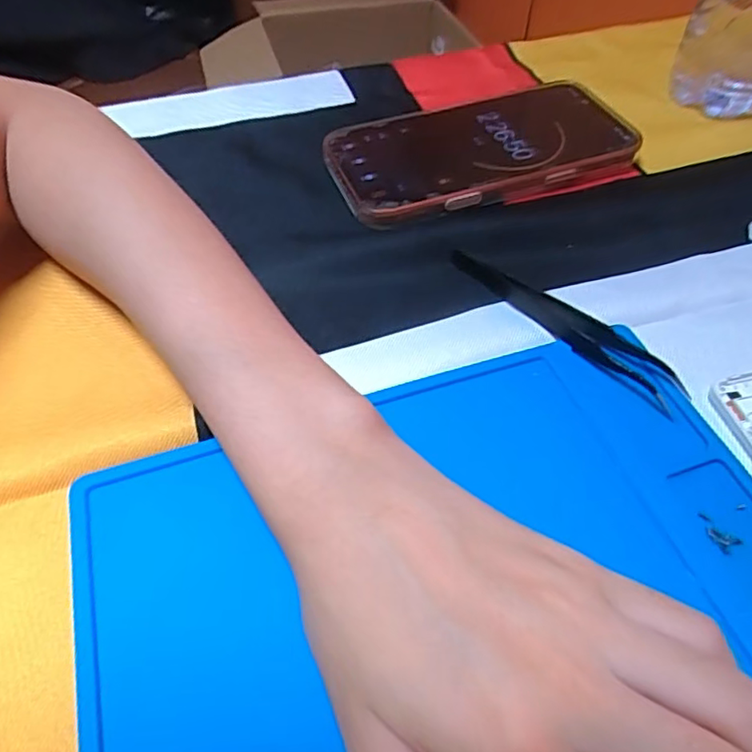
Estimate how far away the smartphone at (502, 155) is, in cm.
32.9
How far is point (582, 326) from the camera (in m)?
0.249
